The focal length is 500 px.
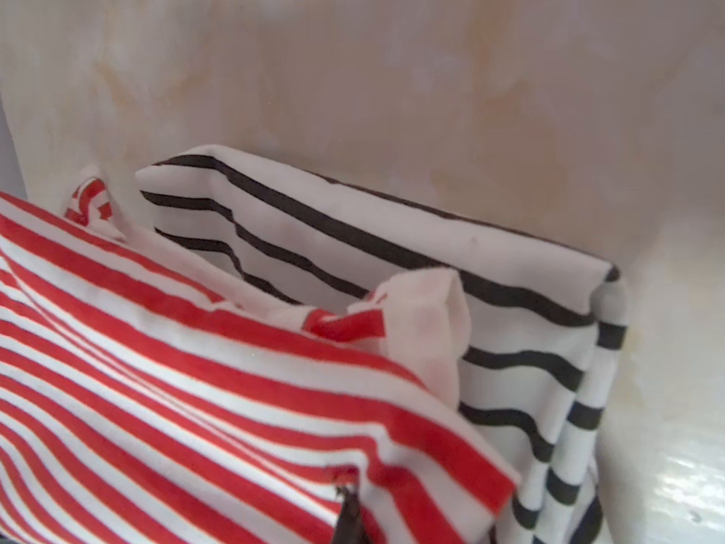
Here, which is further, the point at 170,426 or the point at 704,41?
the point at 170,426

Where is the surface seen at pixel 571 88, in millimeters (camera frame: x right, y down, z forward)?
(52, -42, 119)

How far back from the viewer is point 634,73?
0.354ft

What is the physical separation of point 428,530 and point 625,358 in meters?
0.075

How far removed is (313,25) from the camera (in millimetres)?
177

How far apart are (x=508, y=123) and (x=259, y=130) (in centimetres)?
12.2

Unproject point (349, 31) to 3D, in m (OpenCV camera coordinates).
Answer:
(-0.004, -0.076, 0.165)

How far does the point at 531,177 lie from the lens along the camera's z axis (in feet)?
0.435

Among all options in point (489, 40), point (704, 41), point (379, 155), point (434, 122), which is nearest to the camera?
point (704, 41)

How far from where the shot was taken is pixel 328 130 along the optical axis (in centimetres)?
18.7

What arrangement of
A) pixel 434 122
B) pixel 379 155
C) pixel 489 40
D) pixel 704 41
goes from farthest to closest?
pixel 379 155
pixel 434 122
pixel 489 40
pixel 704 41

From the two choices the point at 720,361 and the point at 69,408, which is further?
the point at 69,408

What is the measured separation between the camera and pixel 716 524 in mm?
122

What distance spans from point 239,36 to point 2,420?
0.529ft

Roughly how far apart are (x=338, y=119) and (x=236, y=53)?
6.8 centimetres

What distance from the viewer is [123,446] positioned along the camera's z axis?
15.1 cm

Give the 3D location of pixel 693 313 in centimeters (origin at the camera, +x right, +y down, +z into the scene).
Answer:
(7.6, 0.9, 11.3)

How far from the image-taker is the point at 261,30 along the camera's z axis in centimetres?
19.9

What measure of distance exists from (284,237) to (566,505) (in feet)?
0.394

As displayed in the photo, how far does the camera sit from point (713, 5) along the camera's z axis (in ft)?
0.309

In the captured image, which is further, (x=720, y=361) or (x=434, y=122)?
(x=434, y=122)

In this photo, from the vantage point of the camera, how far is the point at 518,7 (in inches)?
4.83
